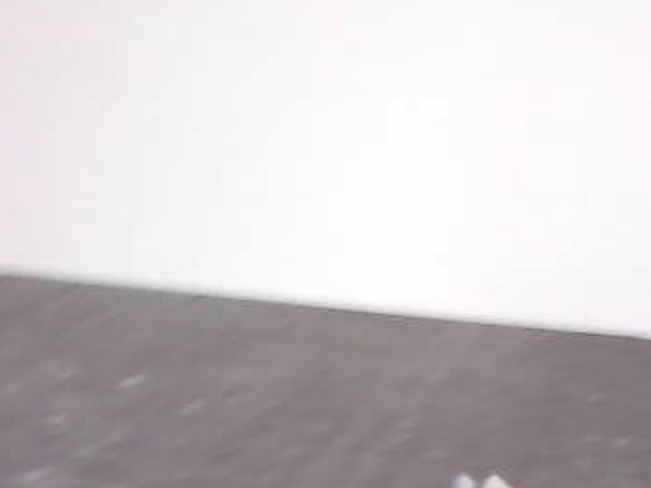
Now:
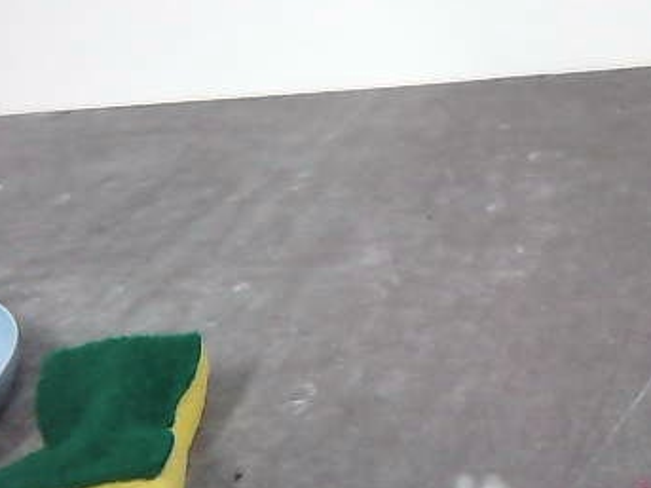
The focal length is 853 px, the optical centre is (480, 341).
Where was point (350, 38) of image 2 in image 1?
[465, 276]
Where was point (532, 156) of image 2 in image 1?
[622, 443]
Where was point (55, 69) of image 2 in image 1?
[199, 259]
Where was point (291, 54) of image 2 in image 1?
[410, 280]
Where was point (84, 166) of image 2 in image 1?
[213, 370]
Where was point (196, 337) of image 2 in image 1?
out of view
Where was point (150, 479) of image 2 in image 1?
out of view
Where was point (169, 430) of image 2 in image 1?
out of view
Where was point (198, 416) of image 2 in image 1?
out of view
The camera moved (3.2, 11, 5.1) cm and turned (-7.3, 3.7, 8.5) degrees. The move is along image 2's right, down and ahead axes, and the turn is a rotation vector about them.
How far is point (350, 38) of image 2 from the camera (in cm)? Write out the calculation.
Same point in image 1: (465, 276)
Lens distortion: small
With the camera's turn undone = (465, 276) rotated by (7.3, -3.7, -8.5) degrees = (391, 172)
Disparity in y = 172 - 38 = 134 px
Pixels from centre = 172 - 341 = -169 px
Depth = (focal length * move down - pixels from centre * move ahead) / disparity = (853 * 11 - (-169) * 5.1) / 134 = (9383 - (-861.9)) / 134 = 10244.9 / 134 = 76.5 cm
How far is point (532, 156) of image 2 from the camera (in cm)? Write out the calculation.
Same point in image 1: (622, 443)
Lens distortion: small
With the camera's turn undone = (622, 443) rotated by (7.3, -3.7, -8.5) degrees = (571, 316)
Disparity in y = 316 - 156 = 160 px
Pixels from centre = 316 - 341 = -25 px
Depth = (focal length * move down - pixels from centre * move ahead) / disparity = (853 * 11 - (-25) * 5.1) / 160 = (9383 - (-127.5)) / 160 = 9510.5 / 160 = 59.4 cm
